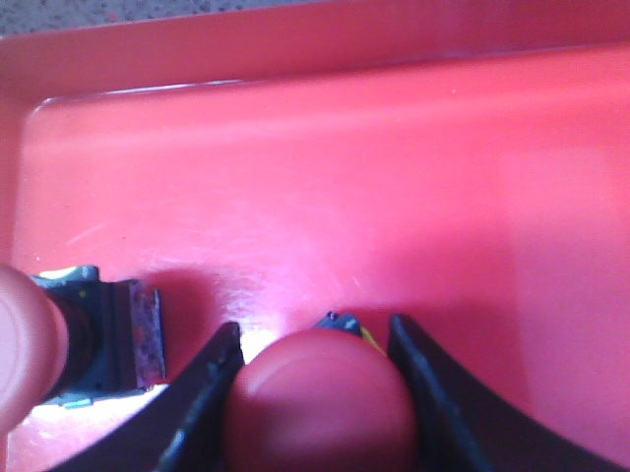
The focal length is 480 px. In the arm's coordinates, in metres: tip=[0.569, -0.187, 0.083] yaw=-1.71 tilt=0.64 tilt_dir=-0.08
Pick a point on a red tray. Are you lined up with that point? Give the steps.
Red tray: at (291, 164)
Where the gripper would land if it went straight down: (324, 357)
Error right in the picture ≈ -0.012 m
Error up in the picture ≈ 0.070 m
Picture right, in the arm's axes = (cos(yaw), sin(yaw)) = (cos(-1.71), sin(-1.71)) = (-0.139, -0.990)
Picture up, in the arm's axes = (-sin(yaw), cos(yaw)) = (0.990, -0.139)
Move = error right * picture right + error up * picture up = -0.012 * (-0.139, -0.990) + 0.070 * (0.990, -0.139) = (0.071, 0.002) m
Target = tip + move = (0.569, -0.187) + (0.071, 0.002) = (0.640, -0.185) m
Distance to move = sqrt(0.071^2 + 0.002^2) = 0.071 m
Lined up (within 0.02 m)? 0.071 >= 0.02, so no
